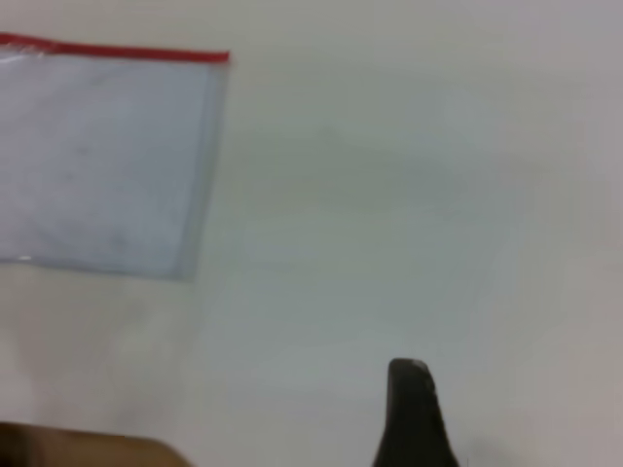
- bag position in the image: (97,155)
